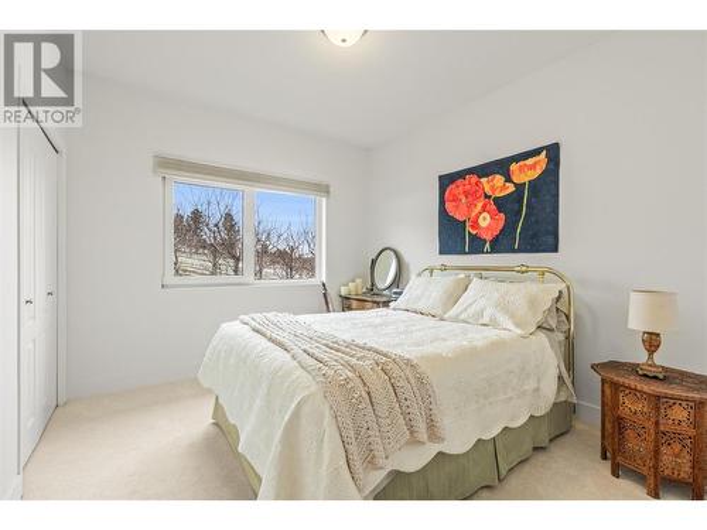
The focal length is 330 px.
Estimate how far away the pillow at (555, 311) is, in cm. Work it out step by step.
Opposite edges: (564, 288), (544, 329)
Physical size ≈ 32.0 cm
Size in the image = √((564 − 544)² + (329 − 288)²) = 46 px
Distance from the camera = focal length × physical size / size in the image = 330 × 32.0 / 46 = 229.6 cm
